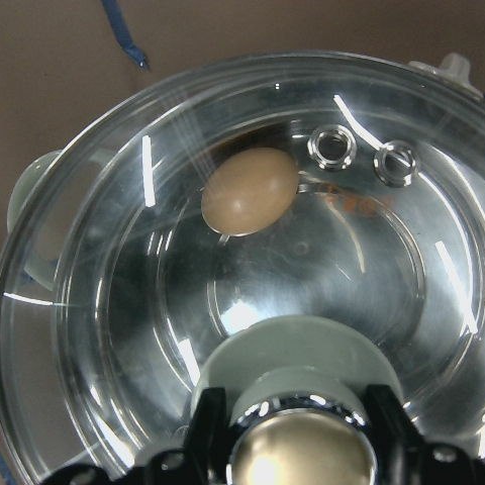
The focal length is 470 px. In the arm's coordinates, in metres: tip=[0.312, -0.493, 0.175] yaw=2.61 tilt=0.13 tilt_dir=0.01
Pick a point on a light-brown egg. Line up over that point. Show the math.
Light-brown egg: at (250, 192)
Going straight down, the gripper lands at: (295, 415)
Gap right in the image ≈ -0.028 m
Gap up in the image ≈ 0.071 m
Image right, in the arm's axes = (cos(yaw), sin(yaw)) = (cos(2.61), sin(2.61)) = (-0.862, 0.507)
Image up, in the arm's axes = (-sin(yaw), cos(yaw)) = (-0.507, -0.862)
Move = gap right × image right + gap up × image up = -0.028 × (-0.862, 0.507) + 0.071 × (-0.507, -0.862) = (-0.012, -0.075) m
Target = tip + move = (0.312, -0.493) + (-0.012, -0.075) = (0.300, -0.568) m
Distance to move = √((-0.012)² + (-0.075)²) = 0.076 m
Already lined up (within 0.02 m)? 0.076 ≥ 0.02, so no
